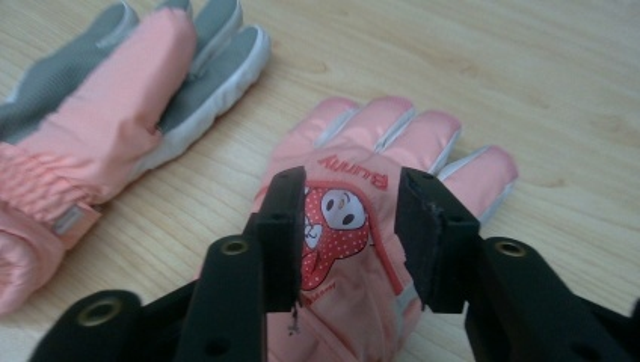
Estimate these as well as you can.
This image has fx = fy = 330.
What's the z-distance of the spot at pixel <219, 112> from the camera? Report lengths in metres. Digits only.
0.192
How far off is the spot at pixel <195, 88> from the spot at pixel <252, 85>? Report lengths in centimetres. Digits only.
4.6
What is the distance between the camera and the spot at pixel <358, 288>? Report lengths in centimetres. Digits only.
13.1
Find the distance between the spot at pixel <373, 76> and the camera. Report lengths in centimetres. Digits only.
23.2
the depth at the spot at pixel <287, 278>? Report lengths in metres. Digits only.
0.077
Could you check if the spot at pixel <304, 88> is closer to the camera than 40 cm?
yes
